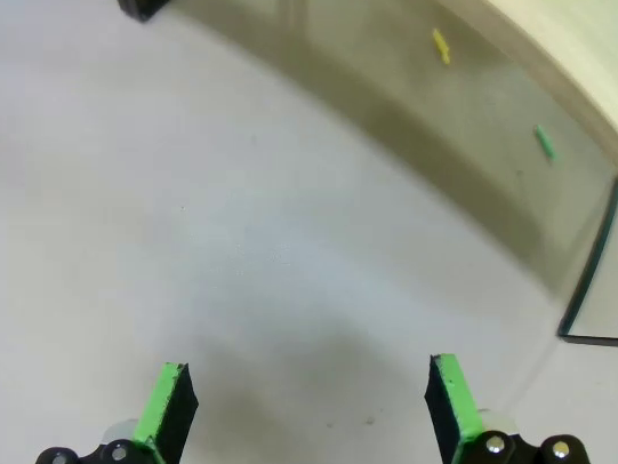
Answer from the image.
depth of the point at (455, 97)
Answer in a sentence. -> The z-distance from the camera to the point at (455, 97) is 27.9 cm.
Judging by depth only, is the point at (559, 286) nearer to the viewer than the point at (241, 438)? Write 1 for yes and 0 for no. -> 0
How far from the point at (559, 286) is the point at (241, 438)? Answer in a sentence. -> The point at (559, 286) lies at a distance from the point at (241, 438) of about 24.9 cm.
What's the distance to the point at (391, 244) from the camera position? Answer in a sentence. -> In this image, the depth of the point at (391, 244) is roughly 25.5 cm.
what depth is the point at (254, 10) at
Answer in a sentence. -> The camera is separated from the point at (254, 10) by 26.8 cm.
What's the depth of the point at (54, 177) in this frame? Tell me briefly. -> The scene depth at the point at (54, 177) is 23.1 cm.
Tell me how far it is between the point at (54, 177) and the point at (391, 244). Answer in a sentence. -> The 3D distance between the point at (54, 177) and the point at (391, 244) comes to 22.2 cm.
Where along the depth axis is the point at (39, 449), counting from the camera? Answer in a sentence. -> In camera coordinates, the point at (39, 449) has a depth of 20.2 cm.
